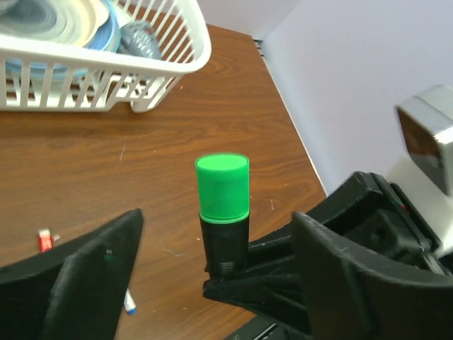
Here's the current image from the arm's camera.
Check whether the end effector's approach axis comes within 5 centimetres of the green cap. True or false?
True
